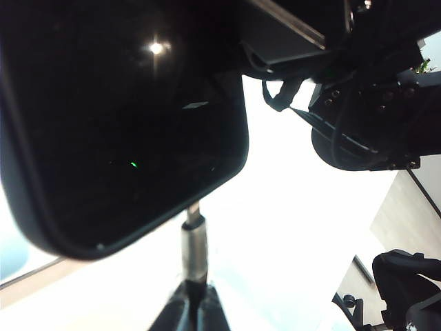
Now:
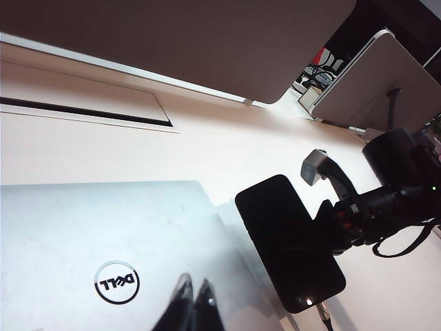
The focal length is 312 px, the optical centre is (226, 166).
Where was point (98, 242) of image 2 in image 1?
out of view
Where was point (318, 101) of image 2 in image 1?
out of view
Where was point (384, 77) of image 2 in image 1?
out of view
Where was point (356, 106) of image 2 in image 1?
out of view
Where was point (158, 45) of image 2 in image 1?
out of view
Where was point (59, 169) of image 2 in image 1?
out of view
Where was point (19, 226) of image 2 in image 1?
out of view
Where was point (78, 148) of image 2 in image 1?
out of view
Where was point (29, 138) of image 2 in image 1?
out of view
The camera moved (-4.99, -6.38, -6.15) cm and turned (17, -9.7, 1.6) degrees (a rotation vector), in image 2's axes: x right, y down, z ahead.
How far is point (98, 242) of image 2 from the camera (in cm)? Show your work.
Match in image 1: out of view, so can't triangulate
Estimated depth ≈ 29.4 cm
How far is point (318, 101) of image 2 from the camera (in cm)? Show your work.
Match in image 1: out of view, so can't triangulate
Estimated depth ≈ 101.4 cm
